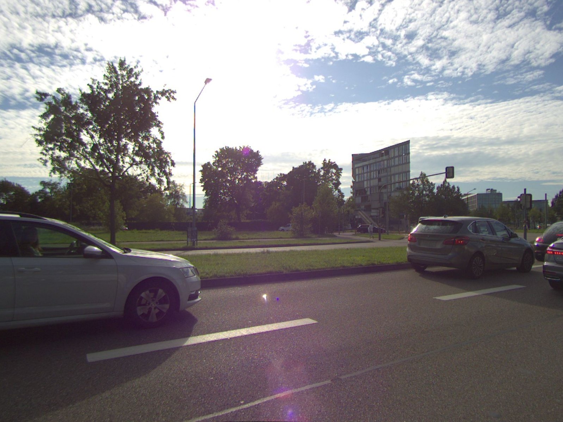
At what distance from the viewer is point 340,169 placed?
7855cm

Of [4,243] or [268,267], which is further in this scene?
[268,267]

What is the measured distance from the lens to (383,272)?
938 cm

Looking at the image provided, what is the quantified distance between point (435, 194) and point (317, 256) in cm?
7735

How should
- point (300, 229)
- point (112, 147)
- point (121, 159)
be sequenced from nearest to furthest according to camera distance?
point (112, 147) < point (121, 159) < point (300, 229)

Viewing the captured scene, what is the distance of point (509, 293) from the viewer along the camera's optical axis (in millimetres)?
7487

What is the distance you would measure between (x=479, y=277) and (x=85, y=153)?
1991 cm

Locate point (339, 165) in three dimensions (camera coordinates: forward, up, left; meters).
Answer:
(79.66, 9.84, -13.15)

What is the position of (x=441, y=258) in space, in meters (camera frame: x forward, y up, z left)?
(9.11, -1.18, -4.09)

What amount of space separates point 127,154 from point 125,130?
4.76ft

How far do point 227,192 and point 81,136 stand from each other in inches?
2285

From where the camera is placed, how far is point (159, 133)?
803 inches

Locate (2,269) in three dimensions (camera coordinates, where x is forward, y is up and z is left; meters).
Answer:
(3.53, -0.60, 2.98)

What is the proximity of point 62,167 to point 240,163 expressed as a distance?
59347 millimetres

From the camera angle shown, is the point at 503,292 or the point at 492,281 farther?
the point at 492,281

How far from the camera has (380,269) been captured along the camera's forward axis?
9.92 m

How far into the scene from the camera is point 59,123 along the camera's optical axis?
17.7 meters

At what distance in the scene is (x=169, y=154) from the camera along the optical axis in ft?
79.2

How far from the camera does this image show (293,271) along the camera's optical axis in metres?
8.64

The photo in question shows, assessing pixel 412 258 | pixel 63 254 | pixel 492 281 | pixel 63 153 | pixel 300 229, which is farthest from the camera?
pixel 300 229

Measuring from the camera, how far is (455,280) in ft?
28.3

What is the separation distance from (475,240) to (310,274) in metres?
4.27

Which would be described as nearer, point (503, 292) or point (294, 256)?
point (503, 292)
